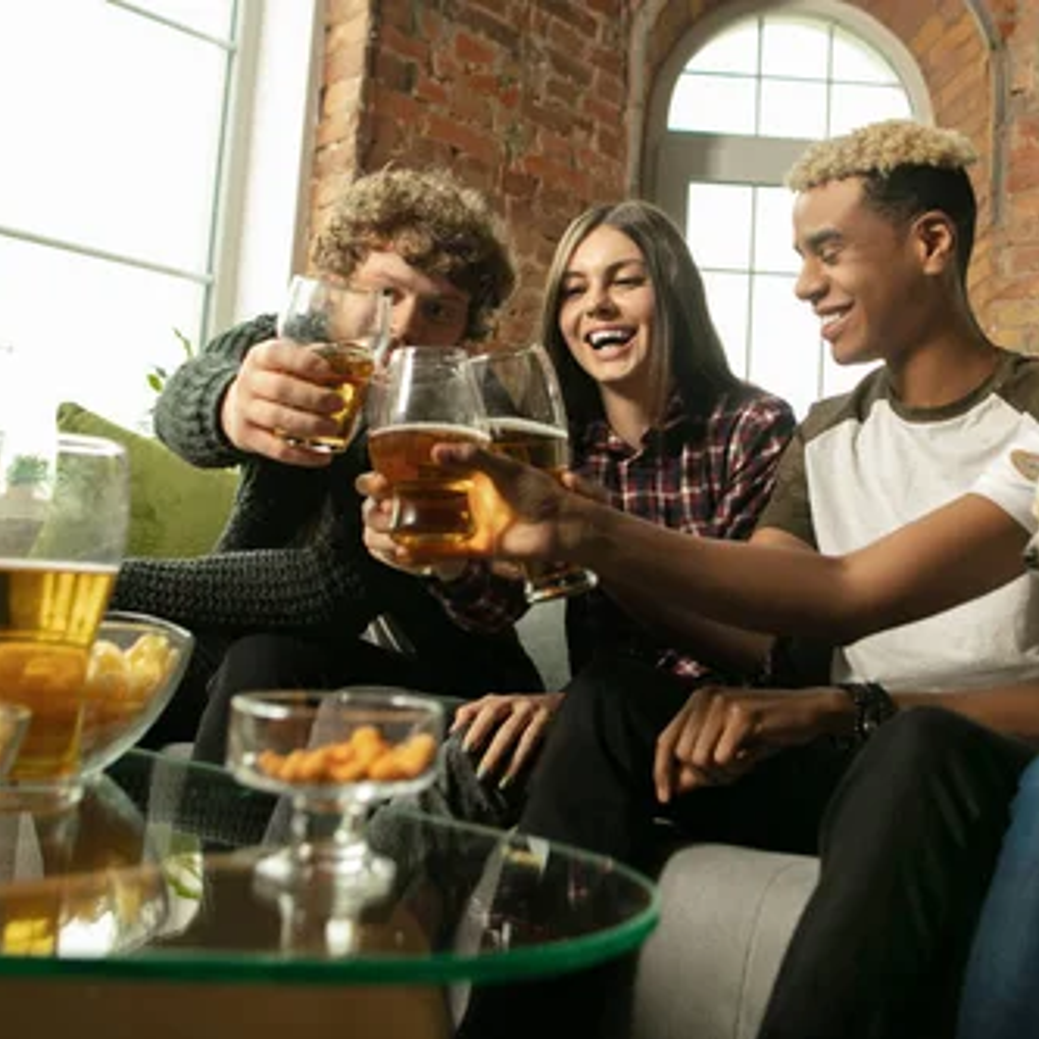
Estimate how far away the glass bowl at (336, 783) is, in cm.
73.9
